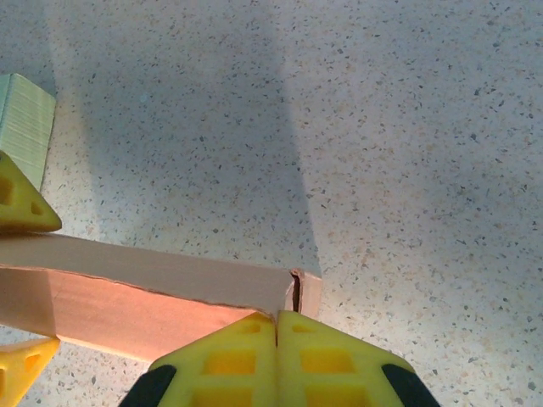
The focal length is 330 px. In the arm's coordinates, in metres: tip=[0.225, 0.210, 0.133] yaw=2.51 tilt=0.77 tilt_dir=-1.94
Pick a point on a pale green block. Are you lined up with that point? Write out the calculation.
Pale green block: at (27, 106)
Spot straight below the gripper: (324, 314)
Error right in the picture: about -0.237 m
Error up in the picture: about 0.167 m
Picture right, in the arm's axes = (cos(yaw), sin(yaw)) = (cos(2.51), sin(2.51)) = (-0.807, 0.590)
Picture up, in the arm's axes = (-sin(yaw), cos(yaw)) = (-0.590, -0.807)
Move = error right * picture right + error up * picture up = -0.237 * (-0.807, 0.590) + 0.167 * (-0.590, -0.807) = (0.093, -0.275) m
Target = tip + move = (0.225, 0.210) + (0.093, -0.275) = (0.318, -0.065) m
Distance to move = sqrt(0.093^2 + (-0.275)^2) = 0.290 m
Lined up (within 0.02 m)? 0.290 >= 0.02, so no
